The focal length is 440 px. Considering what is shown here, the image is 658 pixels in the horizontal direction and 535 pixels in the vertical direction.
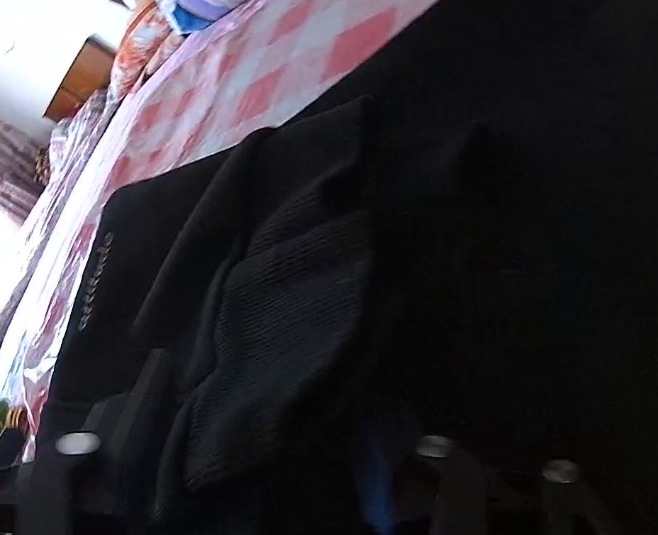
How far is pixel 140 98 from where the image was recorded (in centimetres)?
142.2

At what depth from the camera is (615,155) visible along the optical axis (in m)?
0.106

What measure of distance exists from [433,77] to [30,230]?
3299 millimetres

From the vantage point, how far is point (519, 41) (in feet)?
0.451

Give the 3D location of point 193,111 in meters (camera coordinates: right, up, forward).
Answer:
(-0.161, 0.190, 0.490)

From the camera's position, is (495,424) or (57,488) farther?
(495,424)

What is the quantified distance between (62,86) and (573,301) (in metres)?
3.679

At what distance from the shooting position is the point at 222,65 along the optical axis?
475 millimetres

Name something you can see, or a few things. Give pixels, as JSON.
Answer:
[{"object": "ribbed cuffs", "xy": [280, 296]}]

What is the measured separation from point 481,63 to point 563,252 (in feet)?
0.269

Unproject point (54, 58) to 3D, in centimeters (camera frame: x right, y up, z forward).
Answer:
(-194.5, 154.5, 245.7)

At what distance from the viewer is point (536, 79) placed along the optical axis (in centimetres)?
13.2

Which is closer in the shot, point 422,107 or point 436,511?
point 436,511

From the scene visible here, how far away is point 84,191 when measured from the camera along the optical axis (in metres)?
1.297

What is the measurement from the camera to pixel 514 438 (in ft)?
0.336

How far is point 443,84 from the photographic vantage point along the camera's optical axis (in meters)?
0.158

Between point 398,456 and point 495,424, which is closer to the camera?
point 398,456

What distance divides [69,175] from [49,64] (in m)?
1.069
